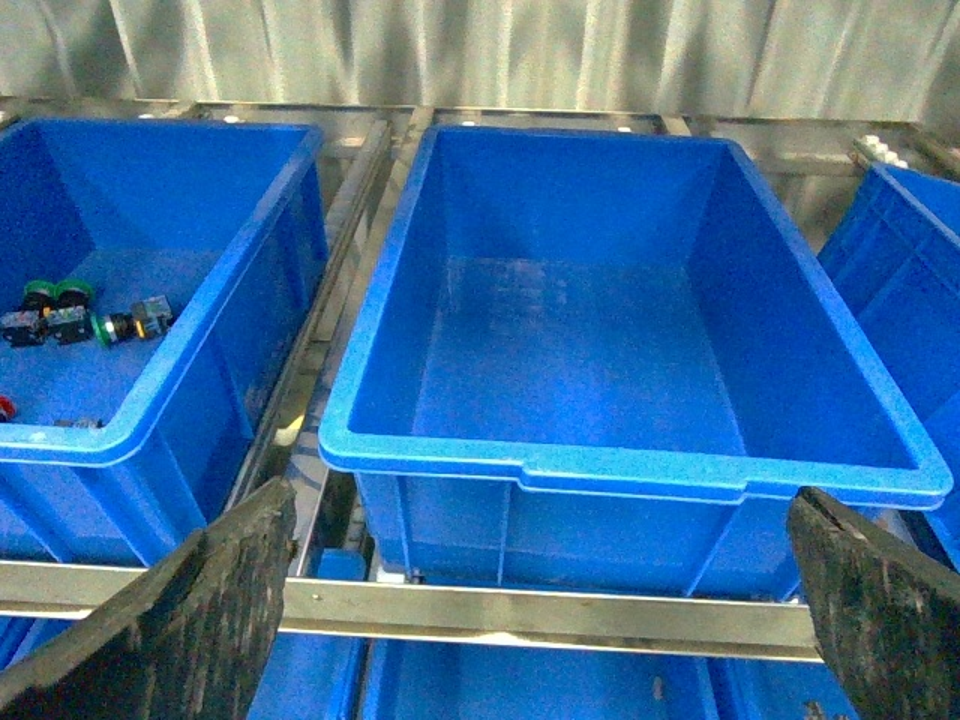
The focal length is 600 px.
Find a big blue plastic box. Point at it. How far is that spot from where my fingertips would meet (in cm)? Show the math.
Where the fingertips would meet: pixel (530, 491), depth ≈ 10.2 cm
Big blue plastic box: pixel (605, 360), depth ≈ 65.0 cm
Ahead = object depth − fingertip depth = 65.0 − 10.2 = 54.8 cm
Right of the fingertips ≈ 12.9 cm
Down from the fingertips ≈ -2.7 cm
Straight-line distance = √(ahead² + right² + down²) = √(54.8² + 12.9² + (-2.7)²) = 56.4 cm
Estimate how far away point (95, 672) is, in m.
0.060
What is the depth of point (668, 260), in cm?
77.5
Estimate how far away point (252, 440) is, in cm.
52.8
